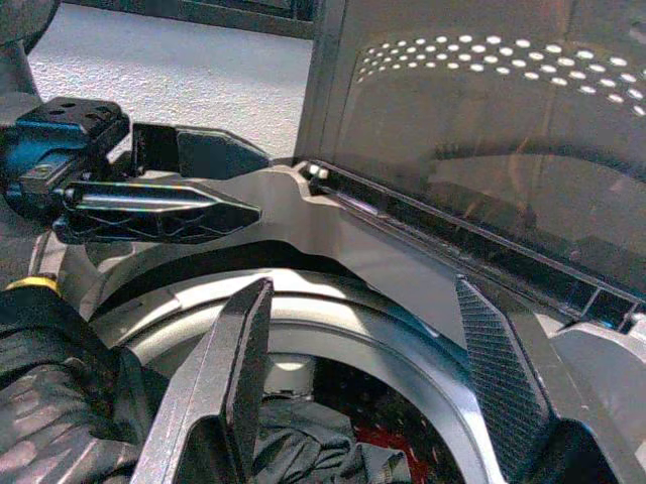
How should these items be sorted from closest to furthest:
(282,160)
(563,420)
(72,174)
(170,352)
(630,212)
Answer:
(563,420) → (72,174) → (630,212) → (170,352) → (282,160)

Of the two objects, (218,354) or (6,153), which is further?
(6,153)

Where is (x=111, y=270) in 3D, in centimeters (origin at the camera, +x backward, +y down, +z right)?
(-35.0, 2.9, -18.4)

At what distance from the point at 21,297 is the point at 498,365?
0.833ft

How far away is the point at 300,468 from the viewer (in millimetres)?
334

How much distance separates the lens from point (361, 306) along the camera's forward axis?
46.6 cm

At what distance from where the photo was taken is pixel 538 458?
0.071 m

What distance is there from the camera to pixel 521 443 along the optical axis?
2.93 inches

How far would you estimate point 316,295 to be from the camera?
1.541 feet

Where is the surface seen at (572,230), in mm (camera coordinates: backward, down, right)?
(-290, -5, 179)

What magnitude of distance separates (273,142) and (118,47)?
255mm

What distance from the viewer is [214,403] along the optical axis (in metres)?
0.069

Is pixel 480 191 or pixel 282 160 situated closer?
pixel 480 191

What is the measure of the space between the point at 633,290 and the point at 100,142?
325 mm

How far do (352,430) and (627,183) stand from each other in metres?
0.313

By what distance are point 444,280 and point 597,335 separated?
0.113 m

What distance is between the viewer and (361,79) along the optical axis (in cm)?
41.5

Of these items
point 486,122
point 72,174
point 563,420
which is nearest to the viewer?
point 563,420

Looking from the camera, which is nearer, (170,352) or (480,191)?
(480,191)

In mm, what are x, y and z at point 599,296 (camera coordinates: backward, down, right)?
(-265, 40, 182)

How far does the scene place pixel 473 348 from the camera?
102 mm

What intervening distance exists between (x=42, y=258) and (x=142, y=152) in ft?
0.360

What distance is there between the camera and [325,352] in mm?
486
